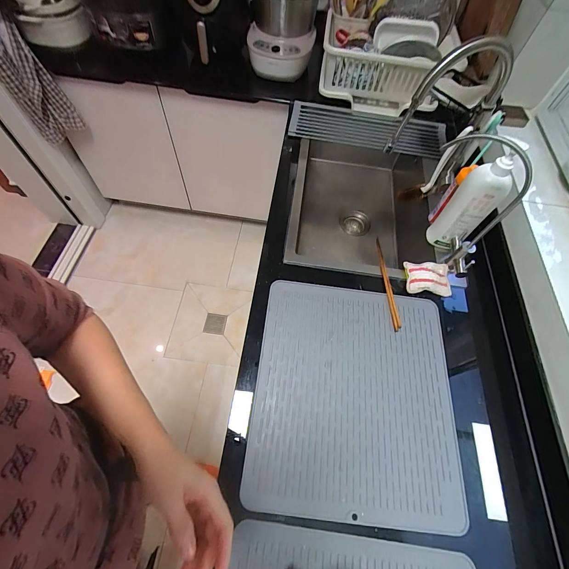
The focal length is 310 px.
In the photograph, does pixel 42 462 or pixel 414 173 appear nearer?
pixel 42 462

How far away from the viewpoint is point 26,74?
1.069 m

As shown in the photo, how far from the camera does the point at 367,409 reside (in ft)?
1.943

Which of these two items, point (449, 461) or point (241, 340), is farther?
point (241, 340)

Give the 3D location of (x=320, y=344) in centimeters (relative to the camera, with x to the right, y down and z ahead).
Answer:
(7.7, 12.9, 65.0)

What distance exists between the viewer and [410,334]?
2.218 feet

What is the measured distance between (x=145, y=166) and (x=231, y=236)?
1.764 ft

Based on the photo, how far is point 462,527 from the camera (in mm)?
512

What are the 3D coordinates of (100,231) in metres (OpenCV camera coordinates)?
(-0.972, -0.281, 1.618)

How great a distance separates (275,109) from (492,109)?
0.681 meters

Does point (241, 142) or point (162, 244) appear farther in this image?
point (162, 244)

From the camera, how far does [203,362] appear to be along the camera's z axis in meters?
1.366

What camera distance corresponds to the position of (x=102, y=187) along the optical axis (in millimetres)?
1612

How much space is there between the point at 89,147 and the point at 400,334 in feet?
5.284

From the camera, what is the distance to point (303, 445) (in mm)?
564

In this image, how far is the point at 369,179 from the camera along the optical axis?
119.5 centimetres

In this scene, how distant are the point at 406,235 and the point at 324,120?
476 millimetres

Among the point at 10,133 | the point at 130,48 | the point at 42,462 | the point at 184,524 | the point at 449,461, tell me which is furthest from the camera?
the point at 10,133

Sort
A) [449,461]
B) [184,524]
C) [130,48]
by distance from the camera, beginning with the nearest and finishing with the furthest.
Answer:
[184,524]
[449,461]
[130,48]

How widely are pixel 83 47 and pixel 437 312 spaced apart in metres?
1.539

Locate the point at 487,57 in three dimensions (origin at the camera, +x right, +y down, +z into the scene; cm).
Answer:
(51.8, -58.1, 78.1)

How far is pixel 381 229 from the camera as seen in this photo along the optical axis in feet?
3.468

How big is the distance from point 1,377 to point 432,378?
66.7cm
